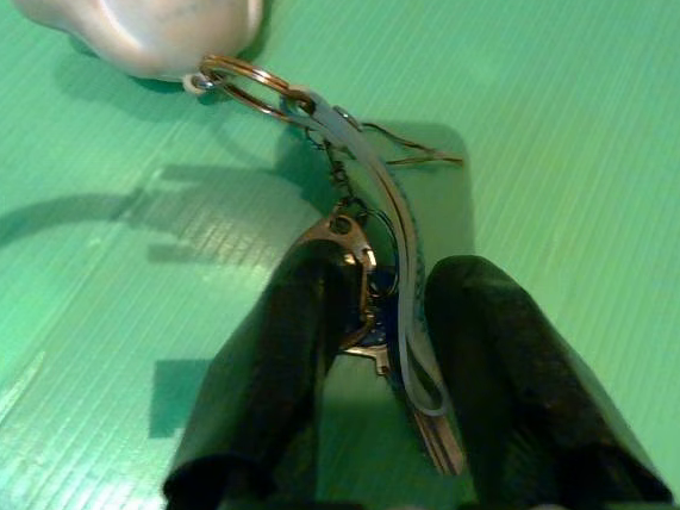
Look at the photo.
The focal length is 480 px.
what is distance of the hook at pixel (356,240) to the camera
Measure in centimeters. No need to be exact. Depth: 11 centimeters.
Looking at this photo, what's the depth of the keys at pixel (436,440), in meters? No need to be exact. About 0.10 meters from the camera.
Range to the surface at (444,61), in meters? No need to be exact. 0.14 meters or so.
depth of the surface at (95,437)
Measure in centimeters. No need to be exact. About 10 centimeters from the camera.
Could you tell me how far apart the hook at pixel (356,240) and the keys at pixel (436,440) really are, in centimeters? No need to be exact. approx 5 centimeters
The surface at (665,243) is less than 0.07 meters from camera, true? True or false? false
